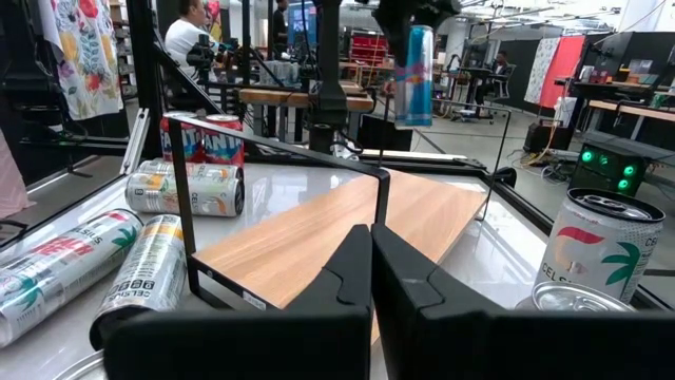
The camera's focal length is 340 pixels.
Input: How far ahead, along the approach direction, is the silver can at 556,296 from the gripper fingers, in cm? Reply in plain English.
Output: 6 cm forward.
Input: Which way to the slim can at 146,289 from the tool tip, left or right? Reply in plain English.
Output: Going by the photo, left.
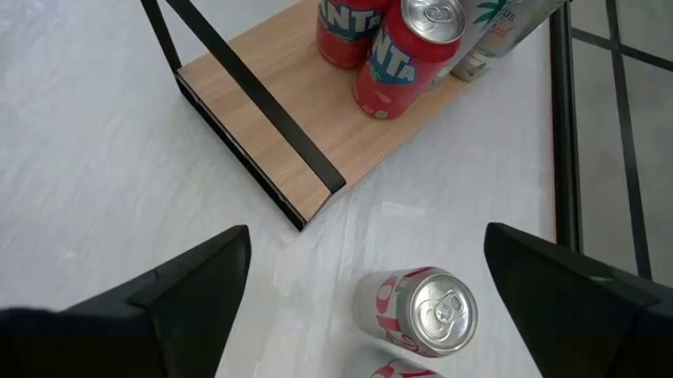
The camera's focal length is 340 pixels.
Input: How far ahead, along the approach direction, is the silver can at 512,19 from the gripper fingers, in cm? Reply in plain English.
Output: 24 cm forward.
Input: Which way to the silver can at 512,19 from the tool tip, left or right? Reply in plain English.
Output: Going by the photo, right.
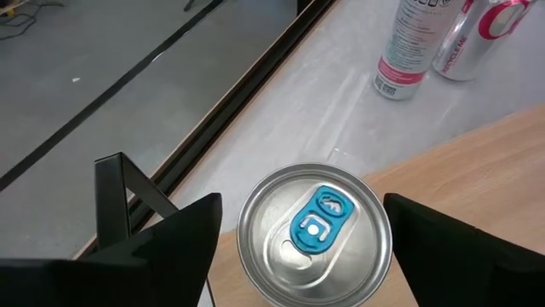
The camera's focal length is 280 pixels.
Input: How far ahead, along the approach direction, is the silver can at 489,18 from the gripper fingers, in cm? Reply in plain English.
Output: 23 cm forward.
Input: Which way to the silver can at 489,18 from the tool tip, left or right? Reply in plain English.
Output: Going by the photo, right.
